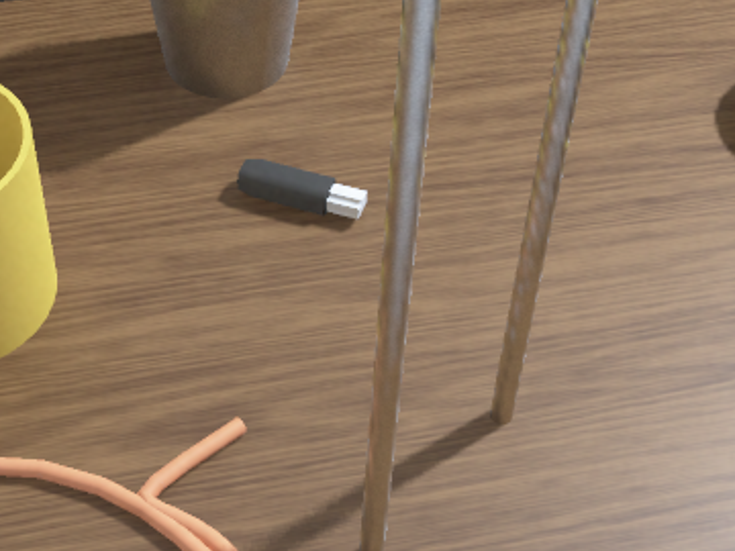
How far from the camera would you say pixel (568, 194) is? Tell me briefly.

The distance between the lens and pixel (568, 194) is 622 millimeters.

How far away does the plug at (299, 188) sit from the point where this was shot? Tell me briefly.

In camera coordinates, the plug at (299, 188) has a depth of 598 millimeters.

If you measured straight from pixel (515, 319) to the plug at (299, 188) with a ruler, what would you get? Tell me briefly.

Straight-line distance, pixel (515, 319) to the plug at (299, 188): 146 millimeters.

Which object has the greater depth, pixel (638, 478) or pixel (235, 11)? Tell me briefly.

Between pixel (638, 478) and pixel (235, 11), the object deeper in the scene is pixel (235, 11).

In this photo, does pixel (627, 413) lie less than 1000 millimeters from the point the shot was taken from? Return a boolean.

true

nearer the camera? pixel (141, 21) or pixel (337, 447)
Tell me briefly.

Of the two, pixel (141, 21) and pixel (337, 447), the one nearest the camera is pixel (337, 447).

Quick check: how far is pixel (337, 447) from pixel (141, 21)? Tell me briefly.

The direct distance between pixel (337, 447) and pixel (141, 21) works out to 282 millimeters.

